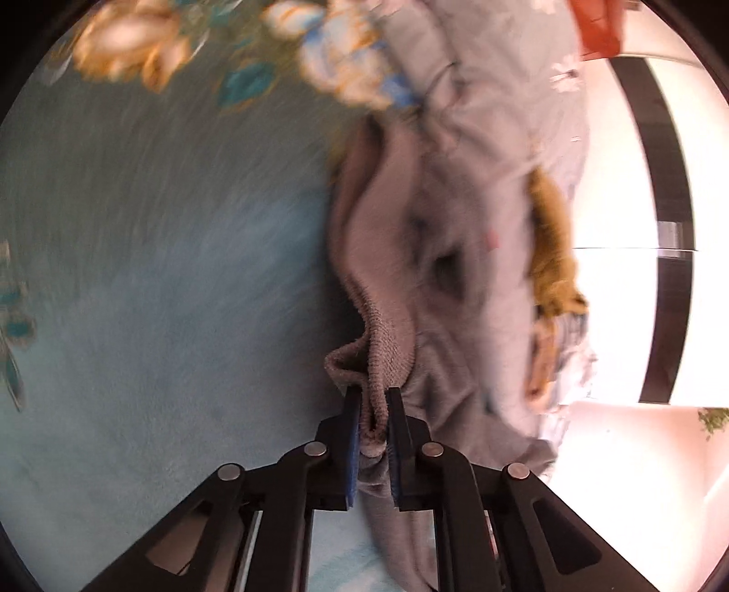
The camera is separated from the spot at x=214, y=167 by 120 millimetres.
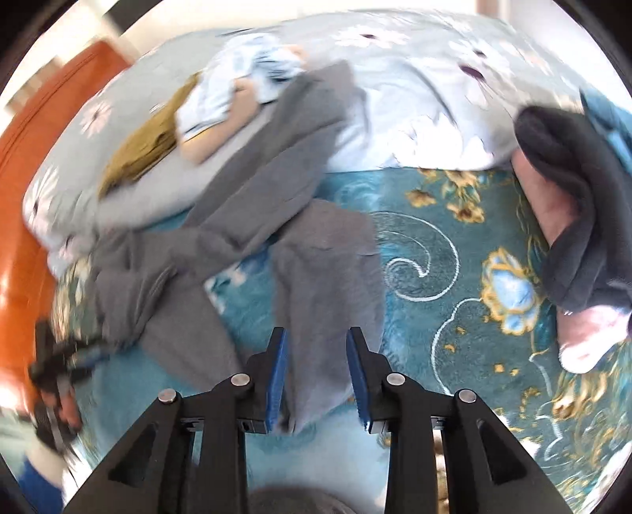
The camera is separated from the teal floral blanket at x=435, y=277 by 196 millimetres.
